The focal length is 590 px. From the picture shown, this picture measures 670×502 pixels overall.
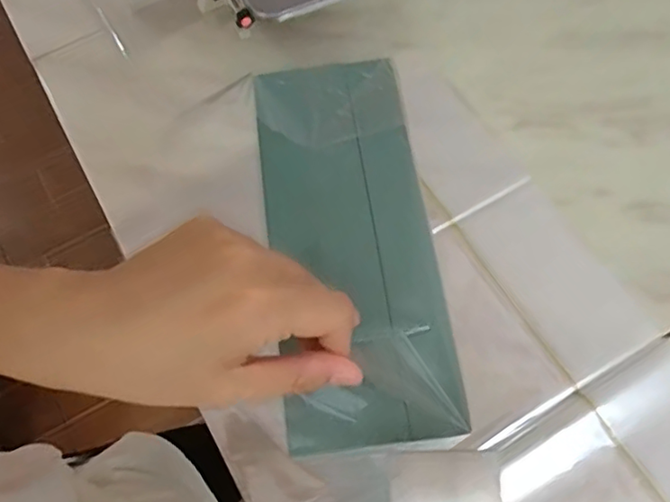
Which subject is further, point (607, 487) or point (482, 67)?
point (482, 67)

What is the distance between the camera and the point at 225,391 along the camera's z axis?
0.798 feet

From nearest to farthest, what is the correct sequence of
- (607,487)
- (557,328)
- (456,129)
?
(607,487)
(557,328)
(456,129)

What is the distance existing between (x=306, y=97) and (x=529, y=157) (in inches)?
18.54

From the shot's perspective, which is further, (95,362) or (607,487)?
(607,487)

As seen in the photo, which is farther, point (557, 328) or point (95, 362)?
point (557, 328)

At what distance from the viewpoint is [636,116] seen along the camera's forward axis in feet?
2.56

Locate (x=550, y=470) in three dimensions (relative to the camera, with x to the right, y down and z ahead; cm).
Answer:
(22.6, 23.0, 61.8)

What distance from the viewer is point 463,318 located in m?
0.67

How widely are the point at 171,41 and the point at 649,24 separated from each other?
0.70 m

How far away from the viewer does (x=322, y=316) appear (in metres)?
0.24

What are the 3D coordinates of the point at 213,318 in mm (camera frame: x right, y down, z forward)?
(-47, 26, 228)

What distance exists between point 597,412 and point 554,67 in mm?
461

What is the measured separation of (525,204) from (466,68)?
0.22 metres

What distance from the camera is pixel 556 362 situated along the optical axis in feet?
2.15

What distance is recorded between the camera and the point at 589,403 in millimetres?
636

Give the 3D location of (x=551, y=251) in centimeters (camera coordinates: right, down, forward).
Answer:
(26.4, 0.1, 71.8)

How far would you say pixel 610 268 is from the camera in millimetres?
706

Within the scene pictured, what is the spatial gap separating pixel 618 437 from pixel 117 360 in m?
0.56

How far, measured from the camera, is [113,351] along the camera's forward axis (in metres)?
0.23

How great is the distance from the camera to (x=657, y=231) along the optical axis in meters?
0.72

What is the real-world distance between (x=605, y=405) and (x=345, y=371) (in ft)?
1.59

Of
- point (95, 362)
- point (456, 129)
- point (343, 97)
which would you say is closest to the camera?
point (95, 362)
